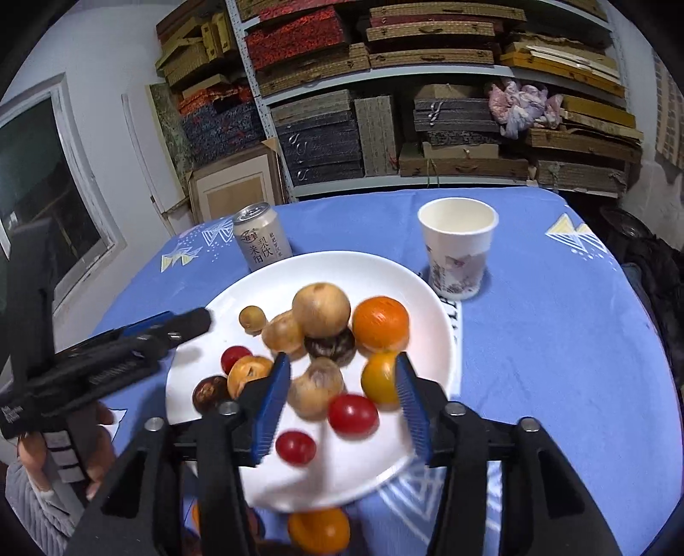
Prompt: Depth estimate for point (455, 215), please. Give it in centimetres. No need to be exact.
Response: 24 cm.

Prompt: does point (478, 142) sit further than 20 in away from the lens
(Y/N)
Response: Y.

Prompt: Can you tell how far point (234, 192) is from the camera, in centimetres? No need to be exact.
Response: 123 cm.

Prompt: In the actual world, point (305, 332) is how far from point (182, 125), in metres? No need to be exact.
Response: 1.73 m.

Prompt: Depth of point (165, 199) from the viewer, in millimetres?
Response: 1206 mm.

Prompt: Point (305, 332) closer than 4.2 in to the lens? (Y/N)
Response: N.

